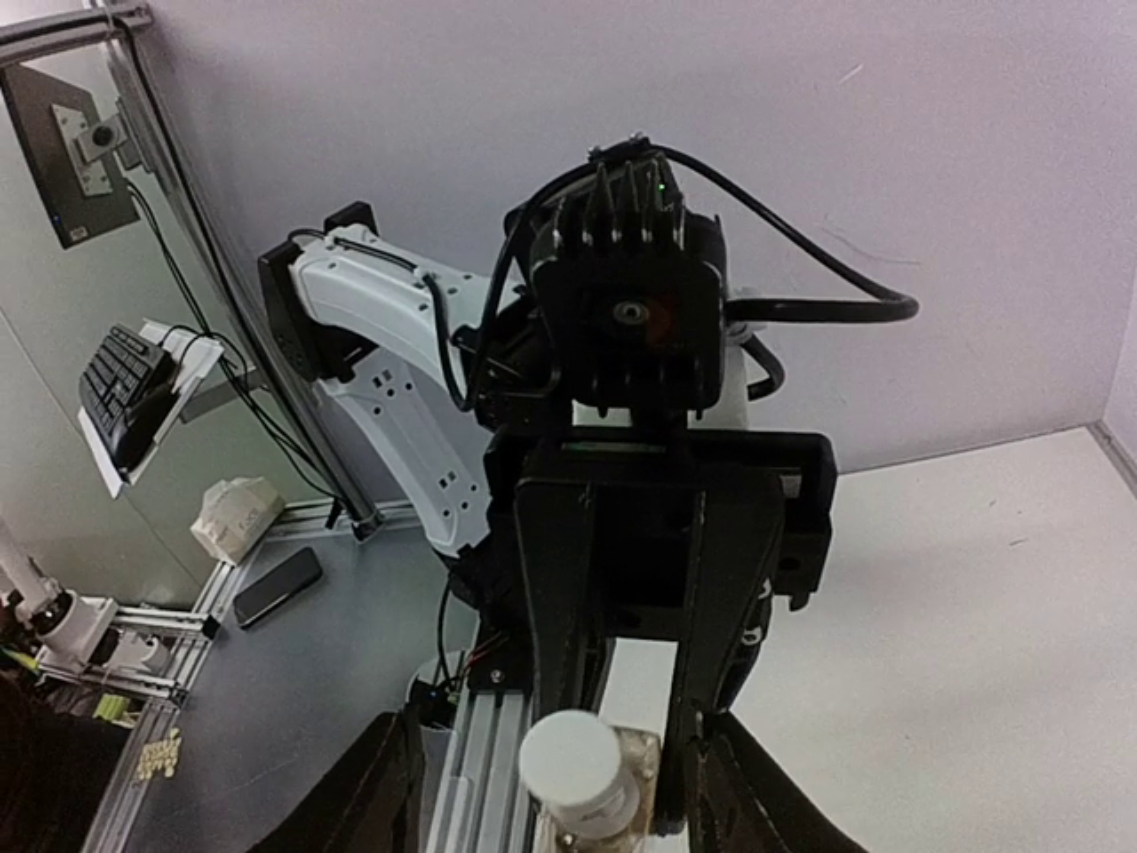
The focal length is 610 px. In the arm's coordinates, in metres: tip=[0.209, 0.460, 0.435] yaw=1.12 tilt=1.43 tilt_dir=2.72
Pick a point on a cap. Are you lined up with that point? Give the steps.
Cap: pixel (578, 773)
Going straight down, the gripper lands at: (569, 734)
Gap right in the image ≈ 0.003 m
Gap up in the image ≈ -0.011 m
Image right, in the arm's axes = (cos(yaw), sin(yaw)) = (cos(1.12), sin(1.12)) = (0.436, 0.900)
Image up, in the arm's axes = (-sin(yaw), cos(yaw)) = (-0.900, 0.436)
Move = gap right * image right + gap up * image up = 0.003 * (0.436, 0.900) + (-0.011) * (-0.900, 0.436) = (0.011, -0.002) m
Target = tip + move = (0.209, 0.460) + (0.011, -0.002) = (0.220, 0.458) m
Length of the move = sqrt(0.011^2 + (-0.002)^2) = 0.011 m
Lined up (within 0.02 m)? 0.011 < 0.02, so yes
